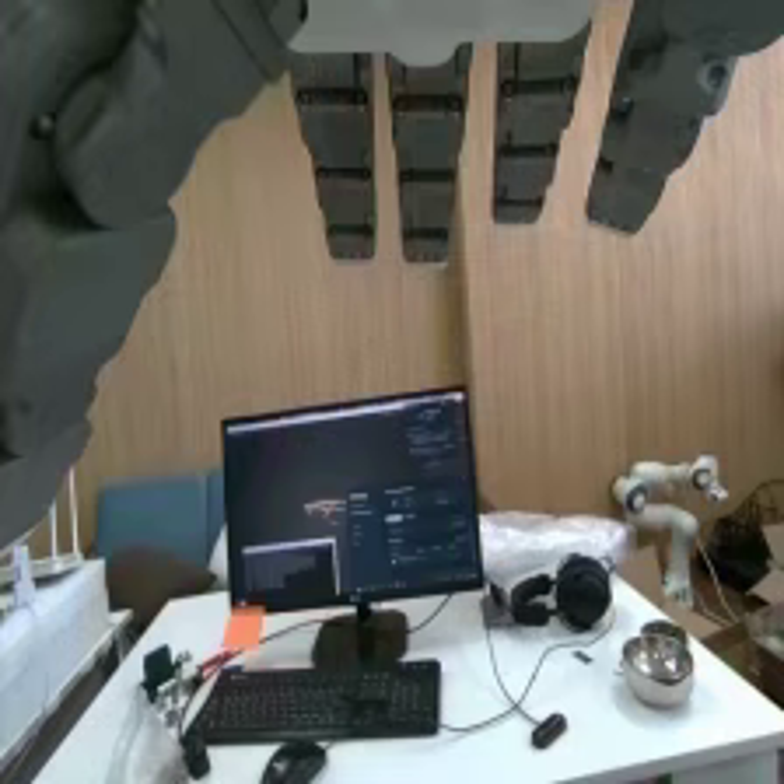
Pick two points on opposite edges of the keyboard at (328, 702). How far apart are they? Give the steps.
Real size: about 43.2 cm
Endpoints: (202, 709), (440, 697)
Size in pixels = sqrt((440 - 202)^2 + (709 - 697)^2) = 238 px
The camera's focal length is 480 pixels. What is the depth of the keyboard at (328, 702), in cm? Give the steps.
Depth = focal length * real size / size in pixels = 480 * 43.2 / 238 = 87.1 cm
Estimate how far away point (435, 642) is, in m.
1.009
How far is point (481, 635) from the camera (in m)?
1.009
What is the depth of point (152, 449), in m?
2.656
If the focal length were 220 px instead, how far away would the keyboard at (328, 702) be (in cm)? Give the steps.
Depth = focal length * real size / size in pixels = 220 * 43.2 / 238 = 39.9 cm
